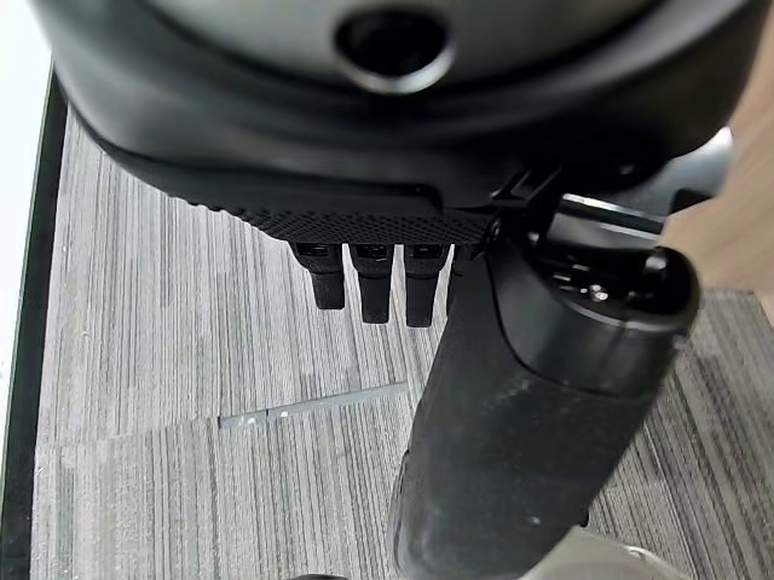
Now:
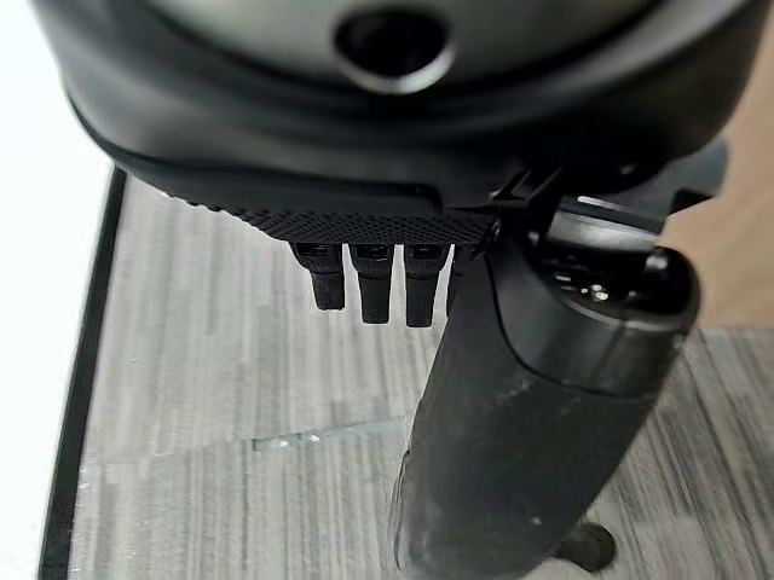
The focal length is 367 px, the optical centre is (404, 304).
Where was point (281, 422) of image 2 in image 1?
[247, 398]
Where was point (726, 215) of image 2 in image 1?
hidden
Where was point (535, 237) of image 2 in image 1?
on the gripper
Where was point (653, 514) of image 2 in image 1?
[623, 476]
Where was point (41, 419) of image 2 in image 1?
out of view
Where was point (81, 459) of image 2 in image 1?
[35, 444]
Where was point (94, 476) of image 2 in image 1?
[49, 461]
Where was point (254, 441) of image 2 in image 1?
[219, 419]
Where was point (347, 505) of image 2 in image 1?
[320, 480]
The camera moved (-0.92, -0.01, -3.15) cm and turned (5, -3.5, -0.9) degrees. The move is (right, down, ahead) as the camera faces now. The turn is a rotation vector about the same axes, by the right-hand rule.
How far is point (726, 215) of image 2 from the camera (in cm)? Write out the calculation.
In image 1: hidden, so can't triangulate
Depth ≈ 29.9 cm
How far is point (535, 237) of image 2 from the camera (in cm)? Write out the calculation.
In image 1: it moves with the camera, so can't triangulate
Depth ≈ 5.8 cm
